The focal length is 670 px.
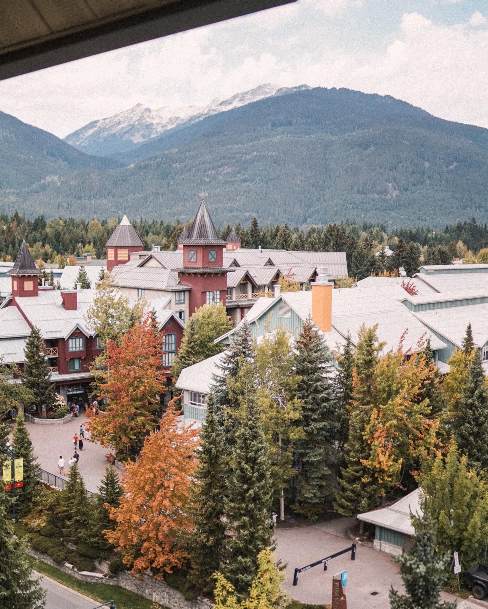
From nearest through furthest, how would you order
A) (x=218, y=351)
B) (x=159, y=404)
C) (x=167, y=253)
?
1. (x=159, y=404)
2. (x=218, y=351)
3. (x=167, y=253)

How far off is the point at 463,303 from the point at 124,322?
894 inches

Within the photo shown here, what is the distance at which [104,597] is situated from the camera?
2298 centimetres

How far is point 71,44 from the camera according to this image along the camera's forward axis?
3363 mm

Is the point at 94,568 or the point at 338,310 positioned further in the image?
the point at 338,310

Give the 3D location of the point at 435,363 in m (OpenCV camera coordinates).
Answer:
(10.55, 3.25, 36.97)

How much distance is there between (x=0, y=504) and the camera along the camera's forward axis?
1919 cm

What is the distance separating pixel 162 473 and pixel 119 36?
21.2m

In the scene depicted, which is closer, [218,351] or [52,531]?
[52,531]

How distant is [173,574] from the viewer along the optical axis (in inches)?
903

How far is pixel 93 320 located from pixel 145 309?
643cm

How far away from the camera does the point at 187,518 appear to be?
23156mm

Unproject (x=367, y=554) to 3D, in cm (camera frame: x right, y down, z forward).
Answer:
(461, 937, 2520)

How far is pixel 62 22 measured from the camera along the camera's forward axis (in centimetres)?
329

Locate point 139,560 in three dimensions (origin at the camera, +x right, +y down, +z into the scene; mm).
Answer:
(-3524, 8624, 22609)

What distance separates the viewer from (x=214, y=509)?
71.5ft

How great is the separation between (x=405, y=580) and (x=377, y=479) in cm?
1178

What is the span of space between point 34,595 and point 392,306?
2821cm

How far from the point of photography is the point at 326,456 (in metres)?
28.9

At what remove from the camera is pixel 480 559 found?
75.7ft

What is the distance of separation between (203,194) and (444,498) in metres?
41.2

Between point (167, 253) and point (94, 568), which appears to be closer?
point (94, 568)

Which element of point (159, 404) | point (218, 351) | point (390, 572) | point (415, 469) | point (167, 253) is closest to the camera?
point (390, 572)
